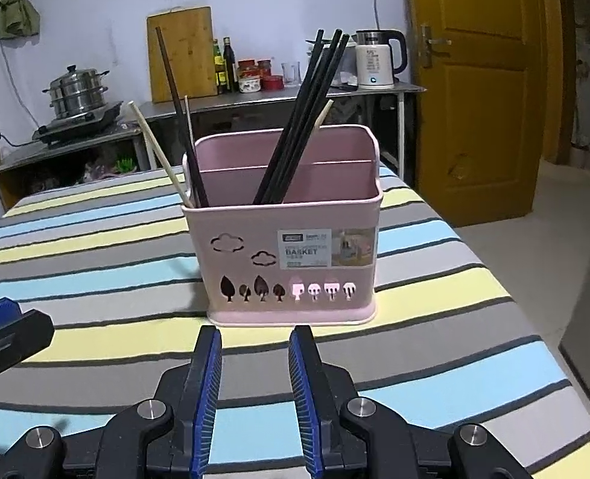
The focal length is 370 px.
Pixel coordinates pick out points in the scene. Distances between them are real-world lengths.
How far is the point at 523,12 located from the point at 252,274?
1.94 meters

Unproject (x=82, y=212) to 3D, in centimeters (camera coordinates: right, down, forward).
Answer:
(-36.6, -5.0, 57.0)

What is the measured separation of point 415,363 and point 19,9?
6.789 ft

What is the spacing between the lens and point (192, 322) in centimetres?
31.5

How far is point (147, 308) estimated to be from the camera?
1.099 feet

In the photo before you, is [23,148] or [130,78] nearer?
[23,148]

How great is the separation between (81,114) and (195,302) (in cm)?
134.0

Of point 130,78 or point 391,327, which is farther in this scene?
point 130,78

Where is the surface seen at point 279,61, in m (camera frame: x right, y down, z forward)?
(-0.059, -0.854, 1.640)

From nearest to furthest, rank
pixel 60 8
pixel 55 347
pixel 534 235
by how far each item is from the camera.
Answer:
pixel 55 347 < pixel 60 8 < pixel 534 235

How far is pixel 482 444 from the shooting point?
2.57 inches

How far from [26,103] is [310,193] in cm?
191.5

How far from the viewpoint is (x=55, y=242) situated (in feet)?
1.55

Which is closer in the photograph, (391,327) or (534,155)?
(391,327)

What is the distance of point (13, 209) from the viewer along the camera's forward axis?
2.040 feet

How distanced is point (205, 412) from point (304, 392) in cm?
2.5

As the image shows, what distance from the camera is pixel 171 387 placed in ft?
0.29

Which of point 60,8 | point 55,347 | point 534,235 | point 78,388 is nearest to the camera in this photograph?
point 78,388

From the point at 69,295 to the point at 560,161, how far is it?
3493mm

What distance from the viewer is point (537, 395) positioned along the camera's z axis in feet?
0.70

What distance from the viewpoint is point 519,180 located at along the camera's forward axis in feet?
5.80

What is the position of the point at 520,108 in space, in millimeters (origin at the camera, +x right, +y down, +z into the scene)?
(1173, -660, 1564)

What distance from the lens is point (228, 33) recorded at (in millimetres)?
1543
